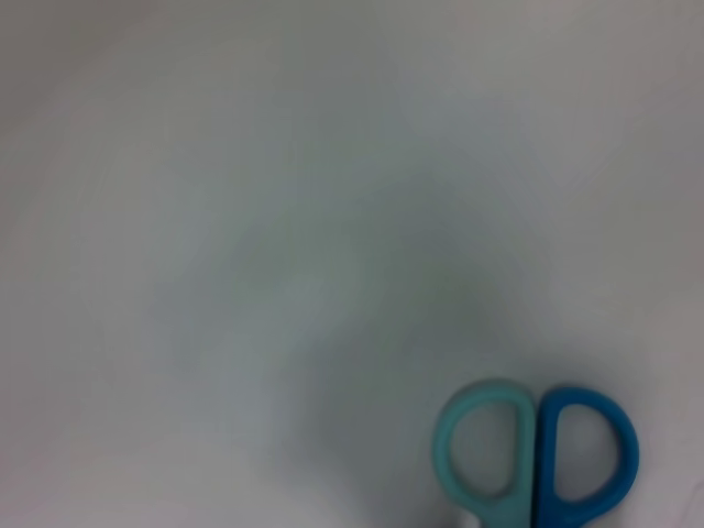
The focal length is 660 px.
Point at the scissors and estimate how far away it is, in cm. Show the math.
Location: (531, 503)
Opposite edges: (431, 454), (638, 454)
Apparent size = 638 - 431 = 207 px
Real size ~ 5.3 cm
Distance = focal length * real size / apparent size = 660 * 5.3 / 207 = 16.9 cm
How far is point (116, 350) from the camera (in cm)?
18.1
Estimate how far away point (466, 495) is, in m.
0.177
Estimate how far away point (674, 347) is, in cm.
17.3
